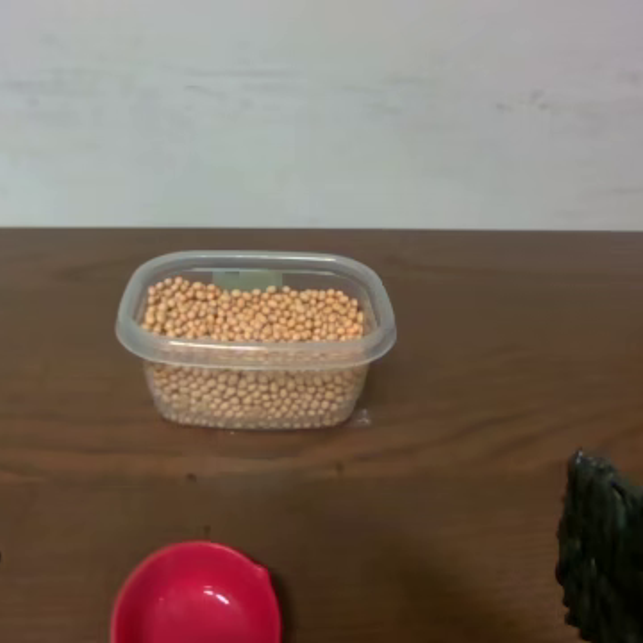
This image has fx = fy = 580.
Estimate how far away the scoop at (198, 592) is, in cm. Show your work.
True span: about 5.9 cm
Endpoints: (120, 592), (272, 592)
Apparent span = 272 - 120 = 152 px
Depth = focal length * true span / apparent span = 580 * 5.9 / 152 = 22.5 cm
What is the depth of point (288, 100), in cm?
55.3
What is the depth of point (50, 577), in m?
0.27
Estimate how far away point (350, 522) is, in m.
0.29
